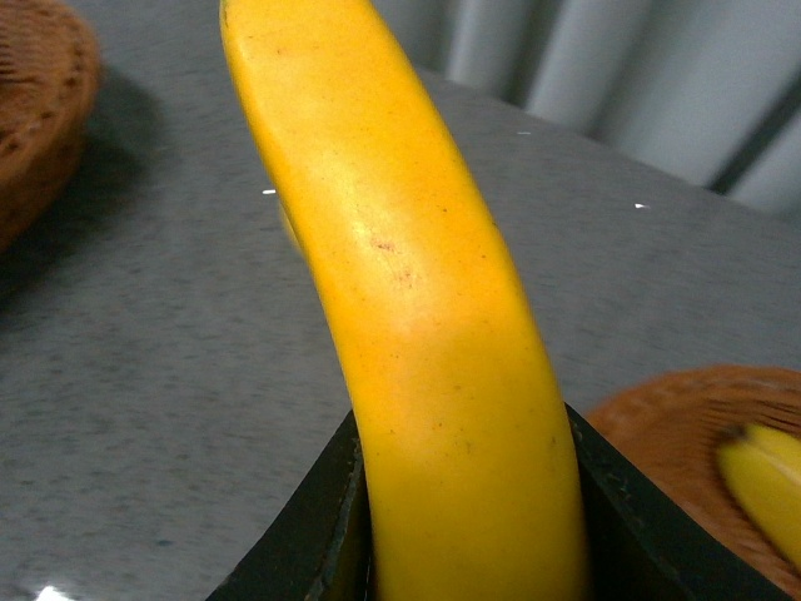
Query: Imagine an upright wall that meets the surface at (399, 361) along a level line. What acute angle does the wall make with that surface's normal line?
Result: Roughly 38 deg
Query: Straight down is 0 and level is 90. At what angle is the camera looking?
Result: Roughly 34 deg
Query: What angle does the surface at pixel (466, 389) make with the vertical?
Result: Roughly 72 deg
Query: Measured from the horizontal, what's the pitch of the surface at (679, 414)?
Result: Roughly 71 deg
